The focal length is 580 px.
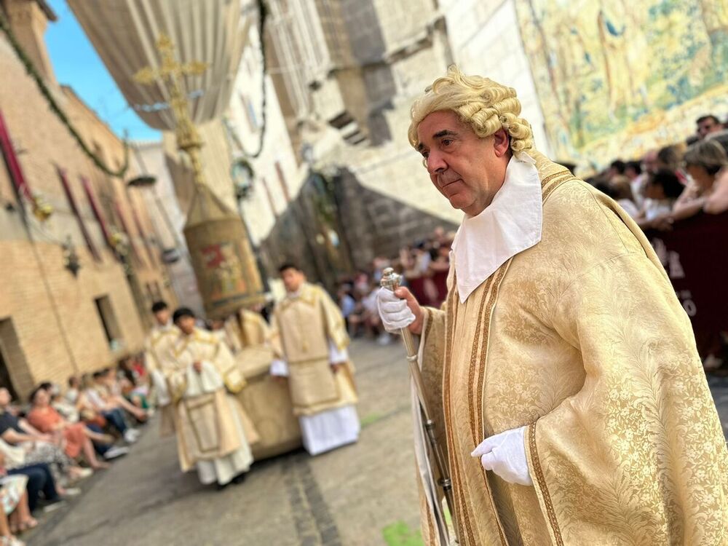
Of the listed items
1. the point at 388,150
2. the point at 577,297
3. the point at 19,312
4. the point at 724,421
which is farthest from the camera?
the point at 388,150

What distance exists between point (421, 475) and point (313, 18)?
1686cm

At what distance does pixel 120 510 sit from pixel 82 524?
37 cm

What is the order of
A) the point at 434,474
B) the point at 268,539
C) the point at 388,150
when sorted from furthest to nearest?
the point at 388,150, the point at 268,539, the point at 434,474

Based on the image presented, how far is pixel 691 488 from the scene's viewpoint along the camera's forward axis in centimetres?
132

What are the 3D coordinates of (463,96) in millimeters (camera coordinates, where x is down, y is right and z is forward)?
(-467, 263, 1521)

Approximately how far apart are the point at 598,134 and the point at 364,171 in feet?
30.1

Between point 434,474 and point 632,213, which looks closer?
point 434,474

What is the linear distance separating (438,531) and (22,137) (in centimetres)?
1393

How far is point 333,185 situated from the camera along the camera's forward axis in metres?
17.7

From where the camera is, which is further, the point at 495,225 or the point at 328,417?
the point at 328,417

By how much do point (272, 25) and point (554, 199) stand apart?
19.0m

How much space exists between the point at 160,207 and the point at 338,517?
32503mm

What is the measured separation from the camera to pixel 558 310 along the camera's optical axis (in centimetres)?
141

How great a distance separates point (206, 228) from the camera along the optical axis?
7723 mm

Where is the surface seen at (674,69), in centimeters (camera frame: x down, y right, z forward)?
(-251, 382, 709)

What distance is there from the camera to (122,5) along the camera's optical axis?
233 inches

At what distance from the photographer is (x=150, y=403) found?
477 inches

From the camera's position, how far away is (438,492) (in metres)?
2.07

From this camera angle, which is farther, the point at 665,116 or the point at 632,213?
the point at 665,116

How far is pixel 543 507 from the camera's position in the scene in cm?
142

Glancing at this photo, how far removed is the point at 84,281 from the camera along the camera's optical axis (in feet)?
46.8

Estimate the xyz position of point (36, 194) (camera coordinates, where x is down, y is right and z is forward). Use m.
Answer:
(-1.60, -6.65, 11.66)
